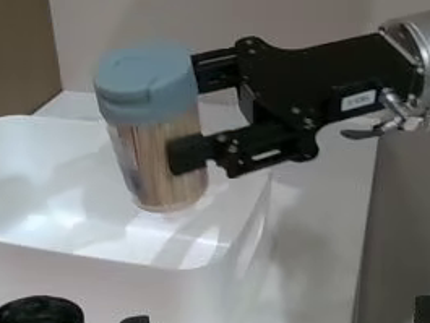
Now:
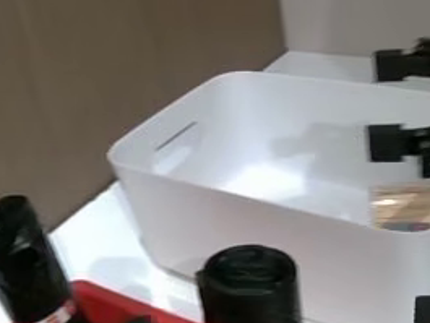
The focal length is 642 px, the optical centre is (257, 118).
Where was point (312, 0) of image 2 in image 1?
[88, 41]
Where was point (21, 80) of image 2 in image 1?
out of view
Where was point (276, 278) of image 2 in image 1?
out of view
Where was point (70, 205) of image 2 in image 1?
out of view
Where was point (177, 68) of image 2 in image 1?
out of view
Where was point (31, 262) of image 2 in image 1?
out of view
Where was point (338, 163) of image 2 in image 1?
[118, 203]
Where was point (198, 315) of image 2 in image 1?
out of view
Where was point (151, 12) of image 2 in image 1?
out of view
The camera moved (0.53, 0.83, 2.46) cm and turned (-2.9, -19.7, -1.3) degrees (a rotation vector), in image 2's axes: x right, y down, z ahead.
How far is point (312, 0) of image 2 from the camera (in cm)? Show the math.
Same point in image 1: (88, 41)
Lens distortion: small
Without the rotation = (88, 41) rotated by (2.9, 19.7, 1.3) degrees = (314, 9)
Shift in y = 9 - 0 = 9 px, too small to triangulate
Depth by eye ≈ 92.6 cm
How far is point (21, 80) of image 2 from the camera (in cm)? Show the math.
Same point in image 1: out of view, so can't triangulate
Depth by eye ≈ 59.9 cm
